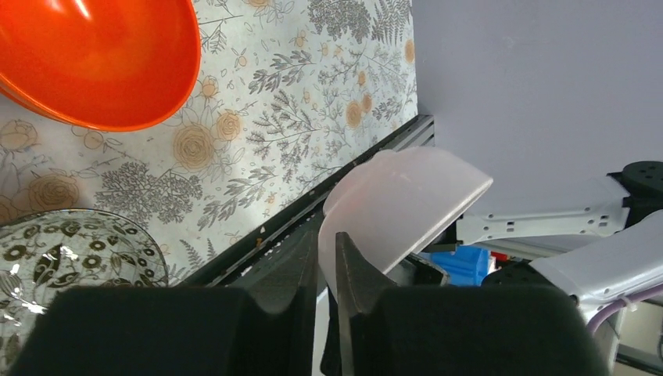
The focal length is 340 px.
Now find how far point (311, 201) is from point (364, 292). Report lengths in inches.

14.5 inches.

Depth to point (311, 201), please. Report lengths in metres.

0.445 metres.

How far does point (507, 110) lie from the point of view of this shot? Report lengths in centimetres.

65.7 centimetres.

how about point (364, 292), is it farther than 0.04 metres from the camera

Yes.

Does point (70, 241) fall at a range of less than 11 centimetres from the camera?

No.

